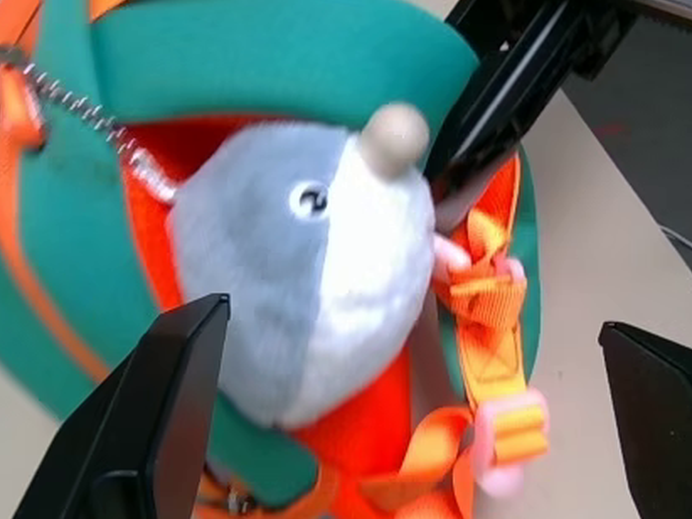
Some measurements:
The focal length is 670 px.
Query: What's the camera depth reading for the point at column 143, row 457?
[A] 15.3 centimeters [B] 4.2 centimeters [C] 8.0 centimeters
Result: [C]
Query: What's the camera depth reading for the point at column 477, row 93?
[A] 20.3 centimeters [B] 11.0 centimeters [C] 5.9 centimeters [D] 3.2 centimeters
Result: [A]
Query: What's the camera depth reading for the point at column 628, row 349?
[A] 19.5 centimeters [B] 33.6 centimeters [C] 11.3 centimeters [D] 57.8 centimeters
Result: [C]
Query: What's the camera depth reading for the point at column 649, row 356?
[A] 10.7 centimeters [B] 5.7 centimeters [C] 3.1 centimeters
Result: [A]
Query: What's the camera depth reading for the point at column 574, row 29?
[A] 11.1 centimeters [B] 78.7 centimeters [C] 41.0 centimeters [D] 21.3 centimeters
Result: [D]
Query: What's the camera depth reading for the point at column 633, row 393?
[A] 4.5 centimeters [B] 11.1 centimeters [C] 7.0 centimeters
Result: [B]
